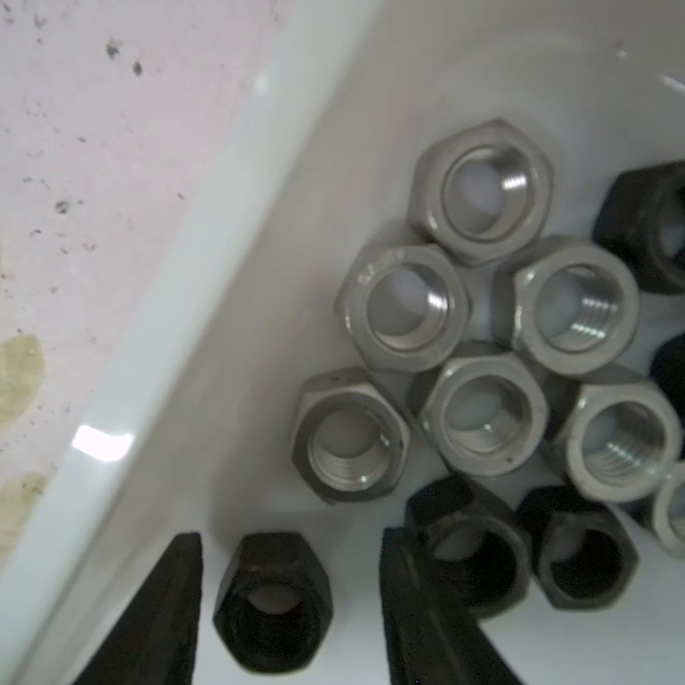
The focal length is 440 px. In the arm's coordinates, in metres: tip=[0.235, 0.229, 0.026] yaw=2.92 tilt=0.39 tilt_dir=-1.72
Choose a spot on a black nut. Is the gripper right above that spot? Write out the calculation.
Black nut: at (274, 600)
Spot straight below the gripper: (289, 551)
Offset right in the picture: about -0.004 m
Offset up in the picture: about -0.015 m
Picture right, in the arm's axes = (cos(yaw), sin(yaw)) = (cos(2.92), sin(2.92)) = (-0.976, 0.220)
Picture up, in the arm's axes = (-sin(yaw), cos(yaw)) = (-0.220, -0.976)
Move = offset right * picture right + offset up * picture up = -0.004 * (-0.976, 0.220) + (-0.015) * (-0.220, -0.976) = (0.007, 0.014) m
Goal = tip + move = (0.235, 0.229) + (0.007, 0.014) = (0.242, 0.243) m
Length of the move = sqrt(0.007^2 + 0.014^2) = 0.016 m
Lined up (within 0.02 m)? 0.016 < 0.02, so yes
